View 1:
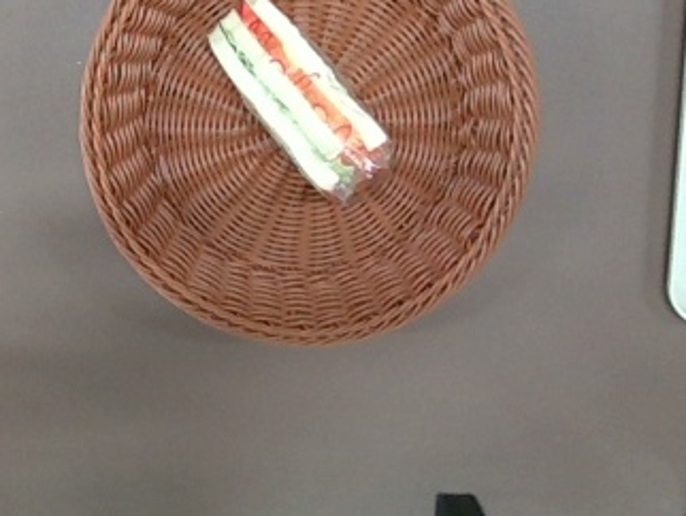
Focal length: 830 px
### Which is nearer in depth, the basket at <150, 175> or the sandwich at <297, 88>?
The sandwich.

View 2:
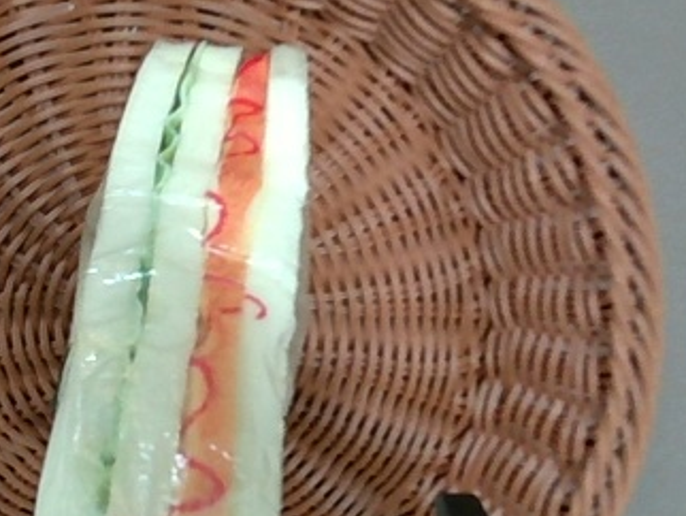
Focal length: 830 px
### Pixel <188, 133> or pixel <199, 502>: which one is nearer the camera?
Pixel <199, 502>.

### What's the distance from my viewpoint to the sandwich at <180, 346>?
0.177m.

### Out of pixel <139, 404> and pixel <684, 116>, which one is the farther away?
Pixel <684, 116>.

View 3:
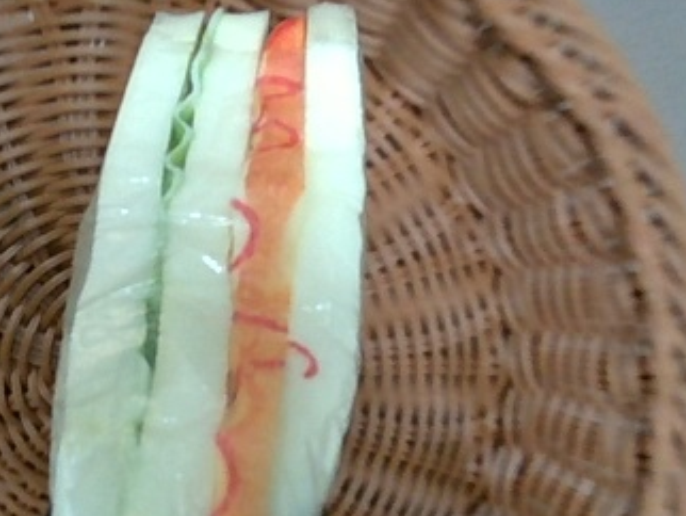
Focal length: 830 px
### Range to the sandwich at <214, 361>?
0.135m.

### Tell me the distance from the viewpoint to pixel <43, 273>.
0.229m.

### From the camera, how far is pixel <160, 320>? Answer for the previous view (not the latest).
0.179m.

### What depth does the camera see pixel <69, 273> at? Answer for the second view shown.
0.262m.

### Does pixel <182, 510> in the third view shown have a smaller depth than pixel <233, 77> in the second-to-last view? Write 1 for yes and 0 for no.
1

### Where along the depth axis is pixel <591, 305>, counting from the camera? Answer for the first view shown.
0.641m.

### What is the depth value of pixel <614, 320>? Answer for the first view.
0.645m.

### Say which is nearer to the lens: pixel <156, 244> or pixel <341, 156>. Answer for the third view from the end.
Pixel <341, 156>.

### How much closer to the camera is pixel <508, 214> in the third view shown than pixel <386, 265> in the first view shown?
0.369m.

